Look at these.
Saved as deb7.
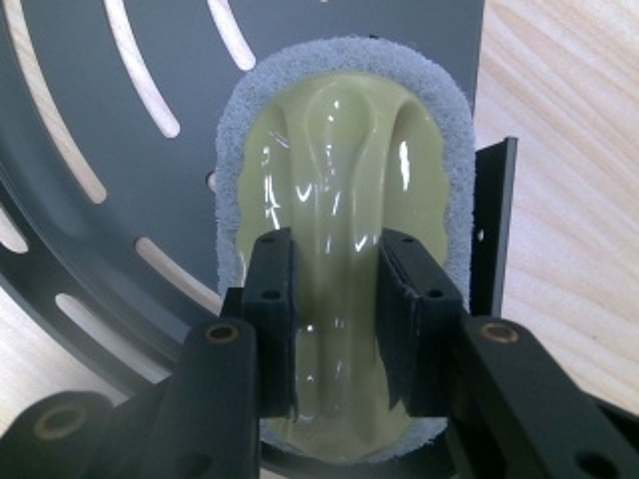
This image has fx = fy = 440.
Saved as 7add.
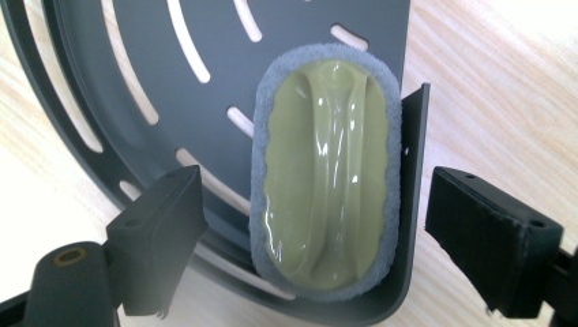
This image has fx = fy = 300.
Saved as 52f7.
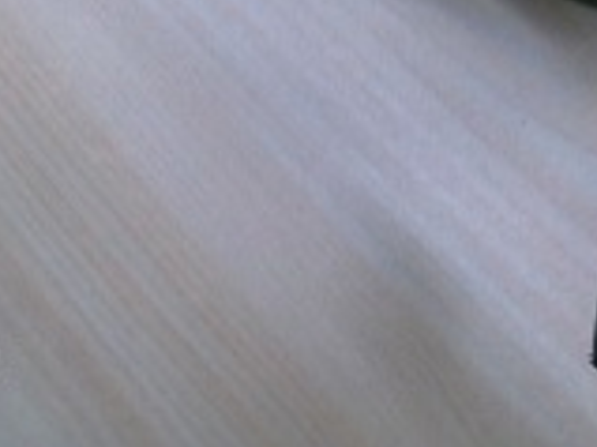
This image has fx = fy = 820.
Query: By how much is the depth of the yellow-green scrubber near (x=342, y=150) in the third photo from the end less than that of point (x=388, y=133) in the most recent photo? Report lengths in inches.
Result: 2.5 inches
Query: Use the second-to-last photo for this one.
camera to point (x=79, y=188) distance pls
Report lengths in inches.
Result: 7.1 inches
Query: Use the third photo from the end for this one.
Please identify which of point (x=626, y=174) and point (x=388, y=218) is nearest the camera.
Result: Point (x=388, y=218)
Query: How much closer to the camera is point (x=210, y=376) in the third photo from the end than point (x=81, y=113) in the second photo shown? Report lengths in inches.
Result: 4.2 inches
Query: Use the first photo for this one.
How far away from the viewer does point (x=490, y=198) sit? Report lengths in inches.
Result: 6.0 inches
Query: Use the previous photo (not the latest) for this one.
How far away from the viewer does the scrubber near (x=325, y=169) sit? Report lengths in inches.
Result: 5.3 inches
